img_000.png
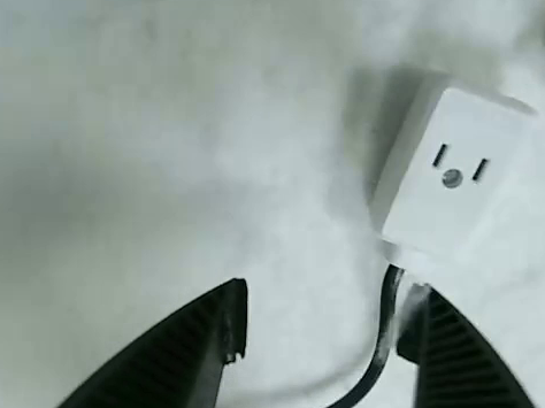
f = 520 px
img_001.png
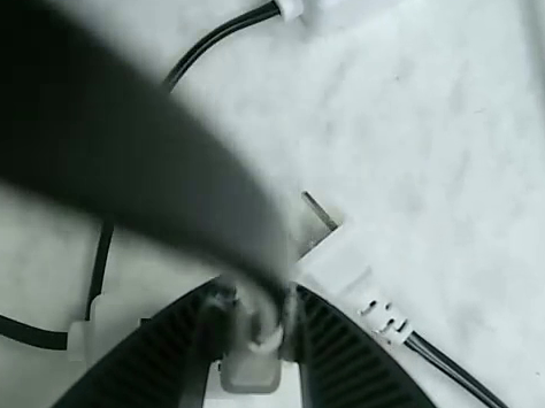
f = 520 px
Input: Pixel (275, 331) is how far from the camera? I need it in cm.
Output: 11.9 centimetres.
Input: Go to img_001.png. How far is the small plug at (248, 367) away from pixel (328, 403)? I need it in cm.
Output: 3.3 centimetres.
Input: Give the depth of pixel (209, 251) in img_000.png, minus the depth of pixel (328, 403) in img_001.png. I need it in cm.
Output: 8.2 centimetres.
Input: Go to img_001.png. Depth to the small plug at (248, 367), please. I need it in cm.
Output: 12.0 centimetres.
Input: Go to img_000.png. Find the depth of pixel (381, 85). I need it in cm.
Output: 16.1 centimetres.
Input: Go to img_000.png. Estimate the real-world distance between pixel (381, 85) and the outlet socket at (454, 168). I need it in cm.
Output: 3.4 centimetres.
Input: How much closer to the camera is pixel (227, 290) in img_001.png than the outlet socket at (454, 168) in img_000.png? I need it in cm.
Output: 2.3 centimetres.
